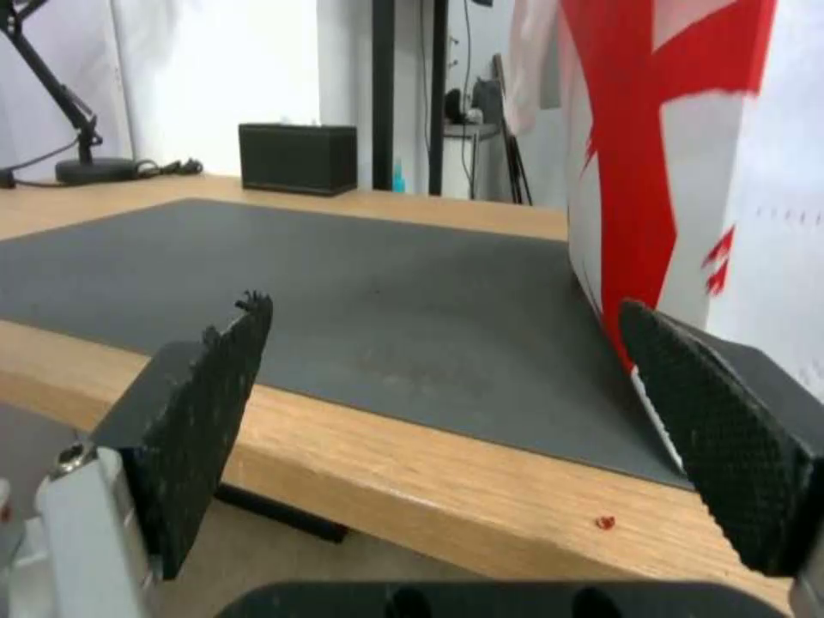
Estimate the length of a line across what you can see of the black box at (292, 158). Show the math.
True size ≈ 22.8 cm
Edge pixels: (240, 157), (356, 161)
Size in pixels = √((356 − 240)² + (161 − 157)²) = 116 px
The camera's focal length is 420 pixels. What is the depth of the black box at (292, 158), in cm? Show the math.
Distance = focal length × true size / size in pixels = 420 × 22.8 / 116 = 82.6 cm
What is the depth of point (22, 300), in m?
0.373
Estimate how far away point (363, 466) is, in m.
0.226
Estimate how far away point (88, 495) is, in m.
0.062
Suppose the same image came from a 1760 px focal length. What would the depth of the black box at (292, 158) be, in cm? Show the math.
Distance = focal length × true size / size in pixels = 1760 × 22.8 / 116 = 345.9 cm
